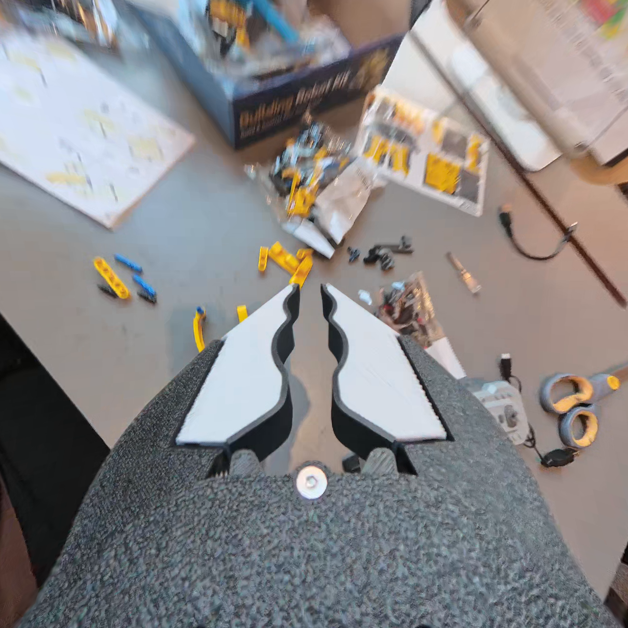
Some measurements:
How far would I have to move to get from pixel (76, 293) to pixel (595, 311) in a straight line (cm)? 62.2 cm
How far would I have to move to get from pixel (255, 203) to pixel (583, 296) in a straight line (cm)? 46.5 cm
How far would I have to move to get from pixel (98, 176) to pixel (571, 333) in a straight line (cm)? 57.9 cm
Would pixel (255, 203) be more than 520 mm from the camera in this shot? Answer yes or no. no
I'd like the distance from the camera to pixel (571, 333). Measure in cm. 35.5 cm
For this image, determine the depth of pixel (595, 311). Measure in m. 0.375 m
